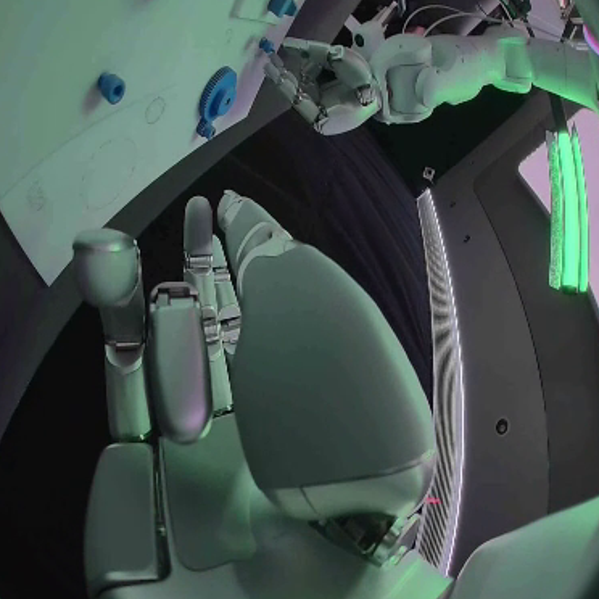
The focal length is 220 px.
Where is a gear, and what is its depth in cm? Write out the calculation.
Position in the image: (219, 92)
Edge pixels: (199, 134), (231, 69)
Apparent size = sqrt((231 - 199)^2 + (134 - 69)^2) = 72 px
Actual size ≈ 7.7 cm
Depth = focal length * actual size / apparent size = 220 * 7.7 / 72 = 23.5 cm
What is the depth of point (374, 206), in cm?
151.1
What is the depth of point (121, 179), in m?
0.175
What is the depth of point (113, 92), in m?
0.087
